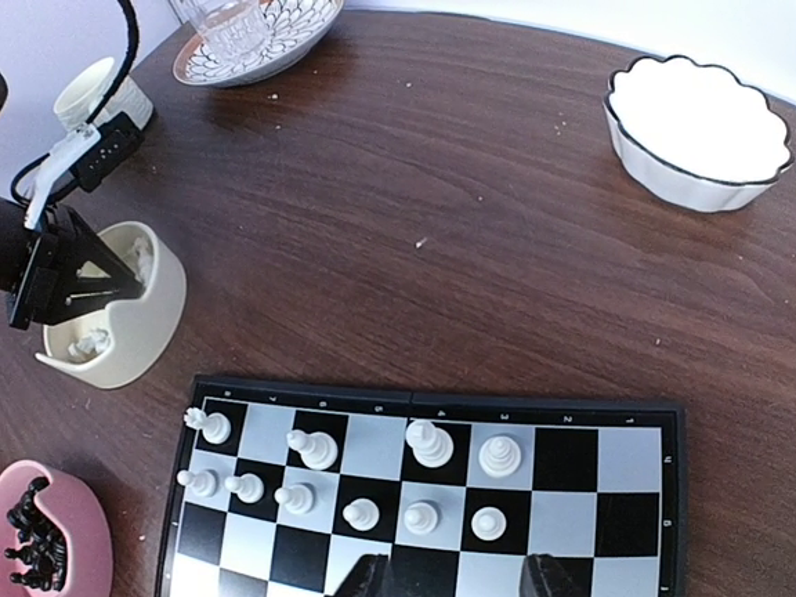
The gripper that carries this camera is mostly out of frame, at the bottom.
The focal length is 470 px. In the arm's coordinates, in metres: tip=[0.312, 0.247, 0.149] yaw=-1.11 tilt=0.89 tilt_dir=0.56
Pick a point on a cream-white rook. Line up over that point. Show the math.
Cream-white rook: pixel (317, 448)
Spot straight below the gripper: (491, 563)
Gap right in the picture ≈ -0.082 m
Gap up in the picture ≈ 0.055 m
Picture right, in the arm's axes = (cos(yaw), sin(yaw)) = (cos(-1.11), sin(-1.11)) = (0.445, -0.896)
Picture up, in the arm's axes = (-sin(yaw), cos(yaw)) = (0.896, 0.445)
Move = gap right · picture right + gap up · picture up = -0.082 · (0.445, -0.896) + 0.055 · (0.896, 0.445) = (0.013, 0.098) m
Goal = tip + move = (0.312, 0.247) + (0.013, 0.098) = (0.325, 0.345) m
Distance to move = √(0.013² + 0.098²) = 0.099 m
Lined up before moving (within 0.02 m)? 0.099 ≥ 0.02, so no
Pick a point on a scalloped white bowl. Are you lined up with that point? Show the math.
Scalloped white bowl: pixel (697, 134)
Spot straight below the gripper: (491, 563)
Gap right in the picture ≈ 0.176 m
Gap up in the picture ≈ 0.274 m
Picture right, in the arm's axes = (cos(yaw), sin(yaw)) = (cos(-1.11), sin(-1.11)) = (0.445, -0.896)
Picture up, in the arm's axes = (-sin(yaw), cos(yaw)) = (0.896, 0.445)
Move = gap right · picture right + gap up · picture up = 0.176 · (0.445, -0.896) + 0.274 · (0.896, 0.445) = (0.324, -0.036) m
Goal = tip + move = (0.312, 0.247) + (0.324, -0.036) = (0.636, 0.211) m
Distance to move = √(0.324² + (-0.036)²) = 0.326 m
Lined up (within 0.02 m)? 0.326 ≥ 0.02, so no
